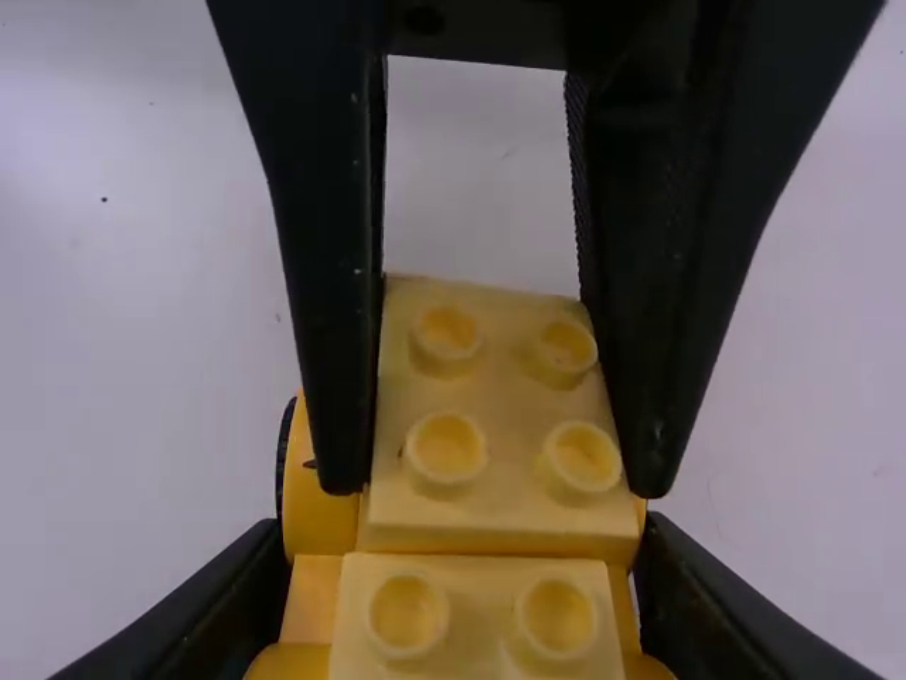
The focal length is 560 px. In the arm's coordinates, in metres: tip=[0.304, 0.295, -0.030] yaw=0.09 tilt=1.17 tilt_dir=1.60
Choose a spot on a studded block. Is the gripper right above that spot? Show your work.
Studded block: at (496, 489)
Spot straight below the gripper: (458, 550)
Gap right in the picture ≈ 0.000 m
Gap up in the picture ≈ -0.006 m (measured parallel to the ground, though from here the point appears above the landing spot)
Picture right, in the arm's axes = (cos(yaw), sin(yaw)) = (cos(0.09), sin(0.09)) = (0.996, 0.090)
Picture up, in the arm's axes = (-sin(yaw), cos(yaw)) = (-0.090, 0.996)
Move = gap right × picture right + gap up × picture up = 0.000 × (0.996, 0.090) + (-0.006) × (-0.090, 0.996) = (0.001, -0.006) m
Goal = tip + move = (0.304, 0.295) + (0.001, -0.006) = (0.305, 0.289) m
Distance to move = √(0.001² + (-0.006)²) = 0.006 m
Lined up (within 0.02 m)? 0.006 < 0.02, so yes
